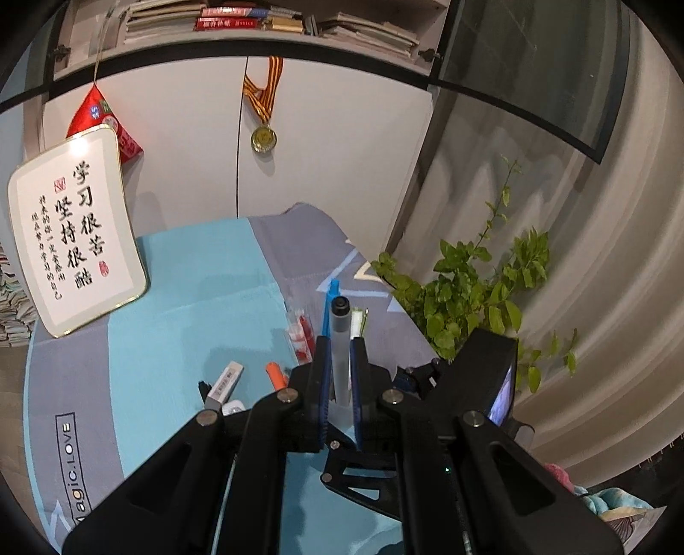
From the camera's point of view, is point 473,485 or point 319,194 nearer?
point 473,485

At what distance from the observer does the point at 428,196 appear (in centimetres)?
85.4

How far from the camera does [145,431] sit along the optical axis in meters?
0.171

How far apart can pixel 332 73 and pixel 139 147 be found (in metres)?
0.461

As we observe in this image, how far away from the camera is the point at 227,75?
37.8 centimetres

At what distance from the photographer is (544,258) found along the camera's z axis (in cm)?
53.1

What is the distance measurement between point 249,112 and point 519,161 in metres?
0.670

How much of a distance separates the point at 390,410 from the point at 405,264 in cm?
100.8

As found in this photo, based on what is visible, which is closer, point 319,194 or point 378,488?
point 378,488

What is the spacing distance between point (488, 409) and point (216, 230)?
0.455 meters

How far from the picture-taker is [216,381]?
0.237 metres

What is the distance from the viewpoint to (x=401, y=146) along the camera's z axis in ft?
2.264

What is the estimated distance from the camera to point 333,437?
16.7 cm

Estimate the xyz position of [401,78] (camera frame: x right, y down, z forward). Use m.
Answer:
(0.159, -0.550, 0.551)

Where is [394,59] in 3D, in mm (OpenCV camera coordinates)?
(135, -580, 502)

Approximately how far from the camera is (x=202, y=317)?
0.289 m

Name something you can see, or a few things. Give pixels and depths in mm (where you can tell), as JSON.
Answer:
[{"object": "orange marker", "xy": [275, 375], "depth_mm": 252}, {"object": "eraser", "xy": [225, 382], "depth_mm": 230}, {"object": "grey translucent pen", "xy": [340, 341]}, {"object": "framed calligraphy board", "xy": [78, 239]}]

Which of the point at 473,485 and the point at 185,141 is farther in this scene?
the point at 185,141
